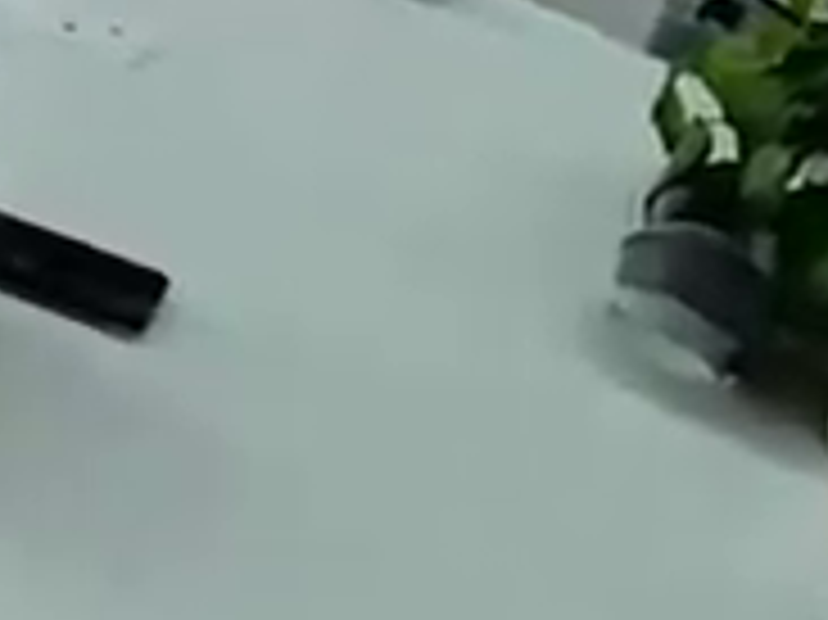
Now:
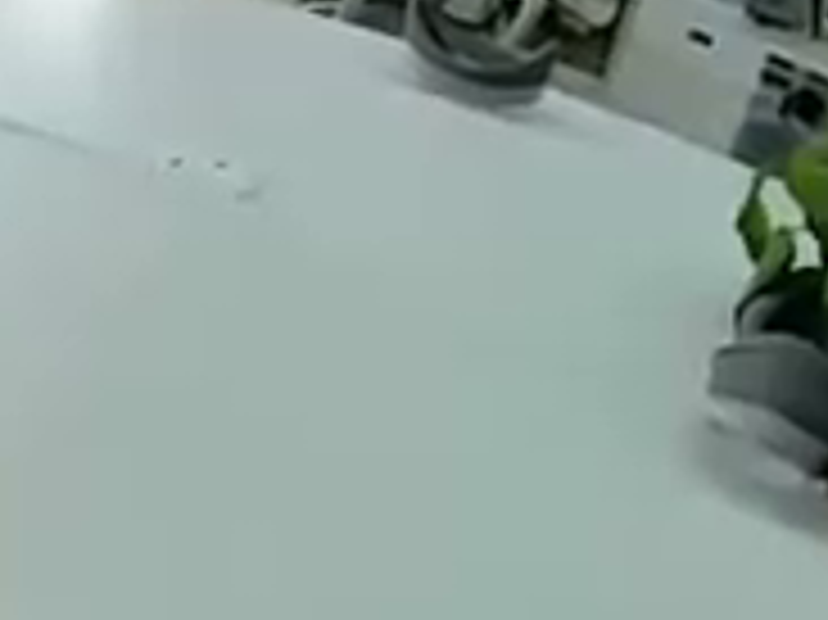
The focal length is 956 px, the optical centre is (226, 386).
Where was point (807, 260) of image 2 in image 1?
[724, 153]
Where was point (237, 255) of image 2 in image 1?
[131, 121]
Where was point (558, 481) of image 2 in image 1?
[457, 361]
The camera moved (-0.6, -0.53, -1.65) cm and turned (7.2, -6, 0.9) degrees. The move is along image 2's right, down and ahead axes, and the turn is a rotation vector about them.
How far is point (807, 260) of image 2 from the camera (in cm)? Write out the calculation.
Same point in image 1: (724, 153)
Lens distortion: too large to triangulate
Depth ≈ 54.1 cm
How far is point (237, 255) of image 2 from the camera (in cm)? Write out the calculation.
Same point in image 1: (131, 121)
Lens distortion: too large to triangulate
Depth ≈ 58.2 cm
